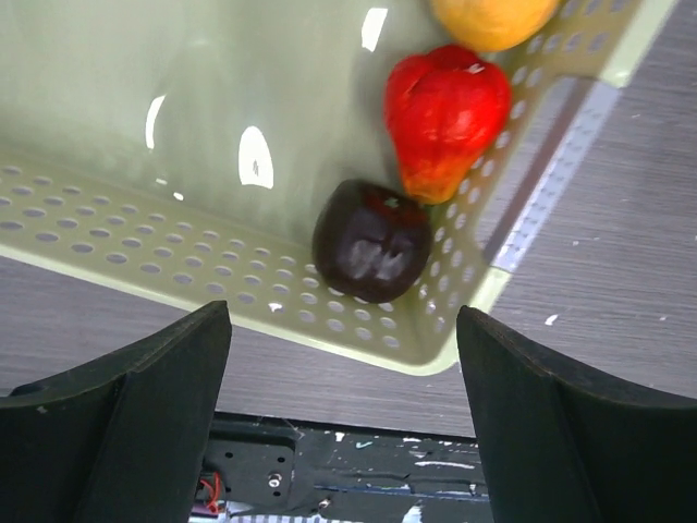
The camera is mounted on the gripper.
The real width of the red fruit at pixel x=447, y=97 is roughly 0.054 m.
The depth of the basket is 0.237 m.
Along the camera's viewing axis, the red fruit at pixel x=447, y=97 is 0.182 m out.
